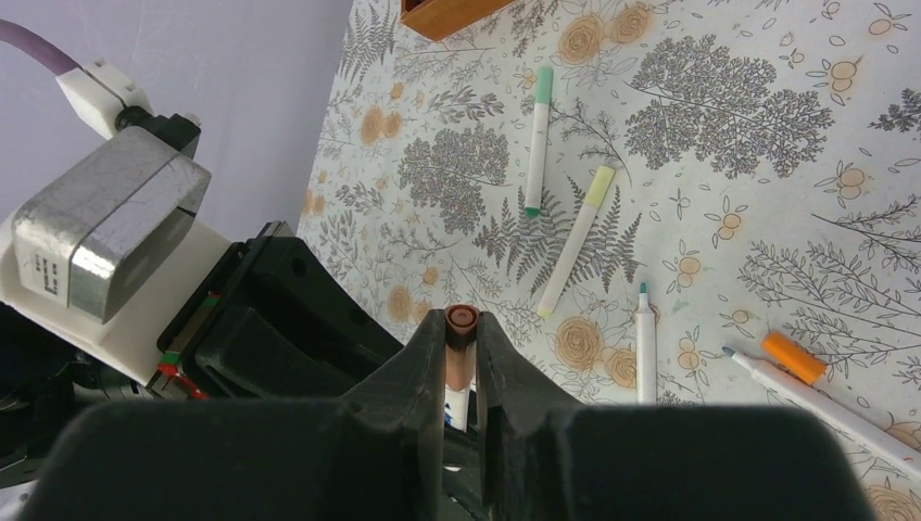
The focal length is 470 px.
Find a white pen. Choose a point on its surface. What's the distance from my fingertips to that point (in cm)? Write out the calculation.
Where the fingertips would meet: at (461, 321), depth ≈ 14.9 cm
White pen: at (545, 73), depth ≈ 38.5 cm
Ahead = object depth − fingertip depth = 38.5 − 14.9 = 23.6 cm
Right of the fingertips ≈ 6.7 cm
Down from the fingertips ≈ -17.6 cm
Total distance = √(ahead² + right² + down²) = √(23.6² + 6.7² + (-17.6)²) = 30.2 cm
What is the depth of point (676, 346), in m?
0.306
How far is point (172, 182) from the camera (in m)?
0.125
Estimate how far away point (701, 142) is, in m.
0.303
